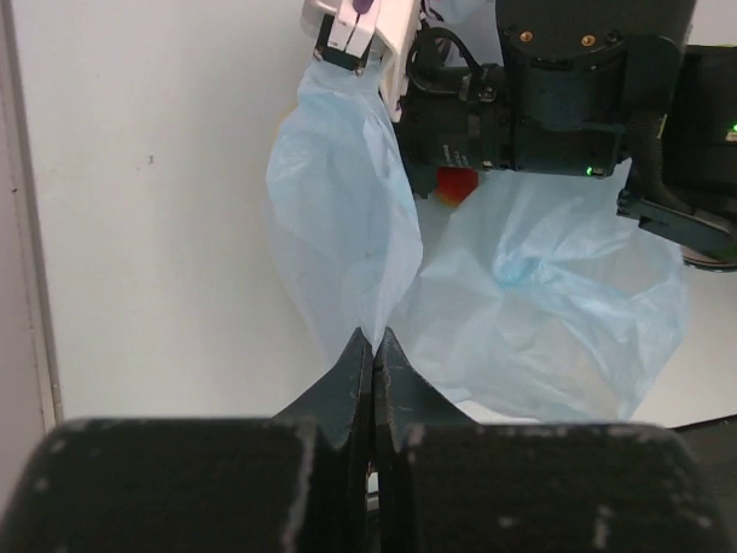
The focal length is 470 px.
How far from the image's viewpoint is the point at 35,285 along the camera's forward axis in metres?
0.424

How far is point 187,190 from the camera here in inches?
16.62

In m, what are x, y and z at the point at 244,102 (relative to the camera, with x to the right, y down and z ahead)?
(-0.112, -0.159, 0.429)

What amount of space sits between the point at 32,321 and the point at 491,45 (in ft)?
1.544

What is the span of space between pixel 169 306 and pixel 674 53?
391 millimetres

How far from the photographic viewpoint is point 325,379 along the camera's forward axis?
10.3 centimetres

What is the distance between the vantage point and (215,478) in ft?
0.107

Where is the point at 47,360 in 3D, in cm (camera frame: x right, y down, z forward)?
(-28.1, 7.3, 41.4)

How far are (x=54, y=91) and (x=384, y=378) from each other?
47.5 cm

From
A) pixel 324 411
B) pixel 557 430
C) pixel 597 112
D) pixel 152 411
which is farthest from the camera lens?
pixel 152 411

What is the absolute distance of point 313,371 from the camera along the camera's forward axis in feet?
1.344

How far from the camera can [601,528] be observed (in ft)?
0.098

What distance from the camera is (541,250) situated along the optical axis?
12.89 inches

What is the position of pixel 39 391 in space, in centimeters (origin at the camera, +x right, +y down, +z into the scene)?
(-30.1, 10.5, 43.2)

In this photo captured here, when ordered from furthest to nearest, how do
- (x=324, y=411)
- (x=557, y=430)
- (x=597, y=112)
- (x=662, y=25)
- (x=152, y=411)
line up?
(x=152, y=411), (x=597, y=112), (x=662, y=25), (x=324, y=411), (x=557, y=430)

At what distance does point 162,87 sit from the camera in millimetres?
430

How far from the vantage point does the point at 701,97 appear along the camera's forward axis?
0.214 metres

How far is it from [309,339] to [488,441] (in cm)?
38.5

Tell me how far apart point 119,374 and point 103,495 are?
0.431 m

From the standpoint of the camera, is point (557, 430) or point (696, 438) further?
point (696, 438)

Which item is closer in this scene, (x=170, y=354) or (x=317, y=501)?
(x=317, y=501)

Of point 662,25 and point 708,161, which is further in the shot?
point 708,161
